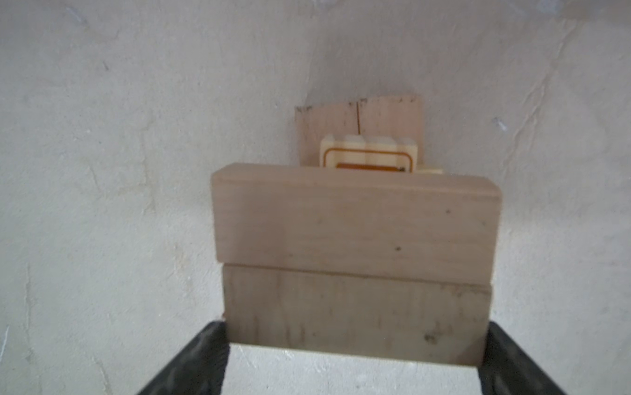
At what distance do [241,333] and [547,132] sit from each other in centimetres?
13.4

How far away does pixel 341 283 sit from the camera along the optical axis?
0.293 ft

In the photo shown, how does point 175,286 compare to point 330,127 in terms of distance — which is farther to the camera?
point 175,286

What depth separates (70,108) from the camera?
0.158 m

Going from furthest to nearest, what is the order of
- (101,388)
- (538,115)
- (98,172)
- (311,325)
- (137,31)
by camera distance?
(101,388), (98,172), (137,31), (538,115), (311,325)

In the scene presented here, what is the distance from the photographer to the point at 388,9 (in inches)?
4.67

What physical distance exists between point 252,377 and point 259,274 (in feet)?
0.355

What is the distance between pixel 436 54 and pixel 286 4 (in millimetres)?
65

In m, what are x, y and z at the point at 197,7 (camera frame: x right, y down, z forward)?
(-0.049, -0.076, 0.134)

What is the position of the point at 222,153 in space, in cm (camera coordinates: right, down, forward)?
(-4.1, -1.9, 14.9)

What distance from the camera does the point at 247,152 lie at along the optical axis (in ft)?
0.480

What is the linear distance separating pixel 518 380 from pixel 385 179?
0.176ft

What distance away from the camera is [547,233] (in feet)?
0.424

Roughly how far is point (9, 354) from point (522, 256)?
273 mm

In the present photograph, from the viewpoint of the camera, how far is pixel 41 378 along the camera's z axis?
20.4 centimetres

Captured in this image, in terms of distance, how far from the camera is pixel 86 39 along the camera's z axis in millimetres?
147

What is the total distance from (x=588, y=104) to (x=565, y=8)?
37 millimetres

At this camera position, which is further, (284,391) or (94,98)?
(284,391)

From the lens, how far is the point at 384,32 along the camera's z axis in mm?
121

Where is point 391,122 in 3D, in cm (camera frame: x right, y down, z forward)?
(2.9, -2.7, 11.7)

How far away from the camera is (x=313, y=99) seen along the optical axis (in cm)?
13.4

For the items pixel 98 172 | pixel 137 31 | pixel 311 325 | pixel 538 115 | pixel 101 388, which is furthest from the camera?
pixel 101 388

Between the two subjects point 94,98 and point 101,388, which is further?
point 101,388
